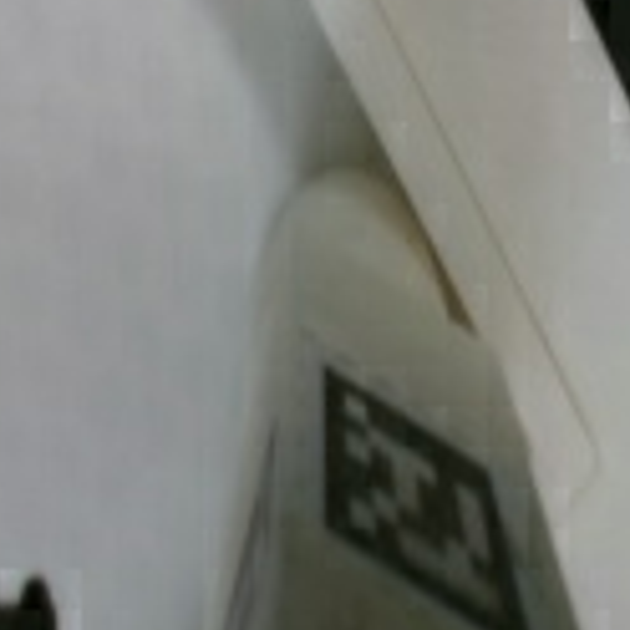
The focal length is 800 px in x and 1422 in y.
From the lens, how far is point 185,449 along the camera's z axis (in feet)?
0.474

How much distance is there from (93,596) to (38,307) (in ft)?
0.106

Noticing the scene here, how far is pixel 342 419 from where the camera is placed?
0.074m

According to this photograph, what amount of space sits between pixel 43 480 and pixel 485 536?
0.095m

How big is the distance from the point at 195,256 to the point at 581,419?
0.065 m

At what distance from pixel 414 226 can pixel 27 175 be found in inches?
2.55

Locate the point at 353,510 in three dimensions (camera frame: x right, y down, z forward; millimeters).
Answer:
(3, 9, 66)

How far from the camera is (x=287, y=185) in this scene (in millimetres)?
136

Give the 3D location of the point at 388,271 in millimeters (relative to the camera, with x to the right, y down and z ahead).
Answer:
(10, -3, 113)

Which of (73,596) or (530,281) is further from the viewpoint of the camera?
(73,596)

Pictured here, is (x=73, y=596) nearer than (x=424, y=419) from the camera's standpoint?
No

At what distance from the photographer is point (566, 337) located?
0.377 ft

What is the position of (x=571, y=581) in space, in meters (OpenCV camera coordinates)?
(0.039, 0.023, 0.122)

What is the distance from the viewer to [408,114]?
0.108 meters

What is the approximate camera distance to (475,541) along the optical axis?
0.254 feet

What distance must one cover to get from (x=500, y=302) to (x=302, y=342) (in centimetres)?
4.3

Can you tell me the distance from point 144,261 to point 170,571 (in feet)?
0.109

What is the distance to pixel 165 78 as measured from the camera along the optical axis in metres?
0.132

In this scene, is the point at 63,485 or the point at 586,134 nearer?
the point at 586,134

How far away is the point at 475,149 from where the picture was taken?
109mm

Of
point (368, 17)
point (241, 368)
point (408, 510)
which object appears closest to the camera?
point (408, 510)

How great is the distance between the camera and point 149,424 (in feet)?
0.471

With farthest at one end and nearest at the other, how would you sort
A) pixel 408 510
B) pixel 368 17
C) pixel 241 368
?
pixel 241 368
pixel 368 17
pixel 408 510
